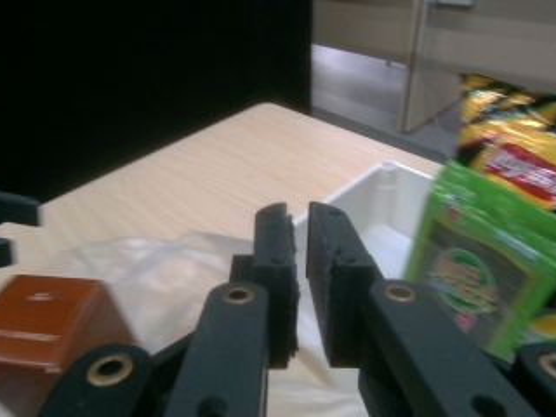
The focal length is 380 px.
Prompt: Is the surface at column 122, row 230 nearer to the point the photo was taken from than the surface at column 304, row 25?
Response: Yes.

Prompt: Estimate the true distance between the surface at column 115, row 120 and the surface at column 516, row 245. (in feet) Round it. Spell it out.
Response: Four feet.

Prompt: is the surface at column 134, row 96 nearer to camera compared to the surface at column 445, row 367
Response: No.

